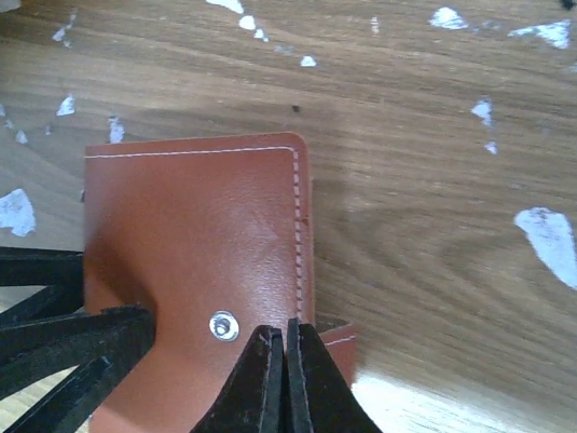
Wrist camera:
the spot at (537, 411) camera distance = 11 cm
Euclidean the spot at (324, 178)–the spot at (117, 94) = 8 cm
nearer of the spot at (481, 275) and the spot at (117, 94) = the spot at (481, 275)
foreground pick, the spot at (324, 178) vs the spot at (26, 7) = the spot at (324, 178)
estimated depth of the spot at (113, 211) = 13 cm
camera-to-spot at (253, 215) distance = 11 cm
